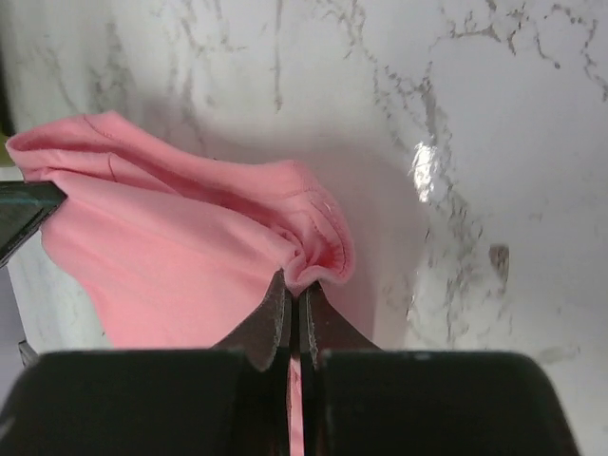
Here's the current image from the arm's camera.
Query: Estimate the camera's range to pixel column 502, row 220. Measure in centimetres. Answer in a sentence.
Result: Pixel column 502, row 220 has a depth from the camera of 13.4 centimeters.
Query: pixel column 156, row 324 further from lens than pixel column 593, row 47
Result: Yes
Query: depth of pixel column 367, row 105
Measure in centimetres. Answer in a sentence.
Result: Pixel column 367, row 105 has a depth from the camera of 15.5 centimeters.
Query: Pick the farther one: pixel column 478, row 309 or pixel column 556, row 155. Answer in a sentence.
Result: Seen from the camera, of pixel column 478, row 309 and pixel column 556, row 155 the further one is pixel column 478, row 309.
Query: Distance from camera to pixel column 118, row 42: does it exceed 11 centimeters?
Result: Yes
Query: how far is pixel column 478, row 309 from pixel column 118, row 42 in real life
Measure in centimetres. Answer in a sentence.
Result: Going straight from pixel column 118, row 42 to pixel column 478, row 309 covers 27.5 centimeters.
